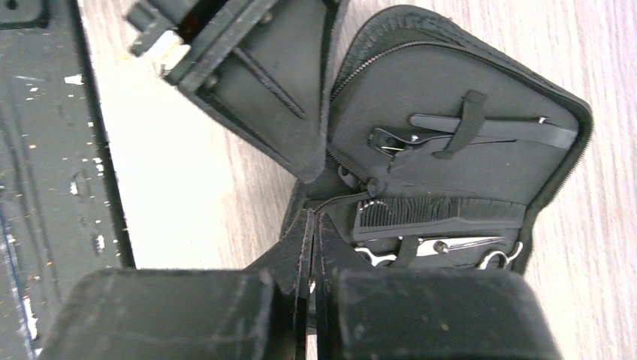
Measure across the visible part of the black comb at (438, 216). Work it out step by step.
True size ≈ 2.9 cm
Edge pixels: (437, 197), (439, 233)
Apparent size = √((439 − 437)² + (233 − 197)²) = 36 px
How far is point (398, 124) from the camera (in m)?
0.200
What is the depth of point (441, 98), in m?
0.199
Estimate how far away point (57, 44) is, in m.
0.203
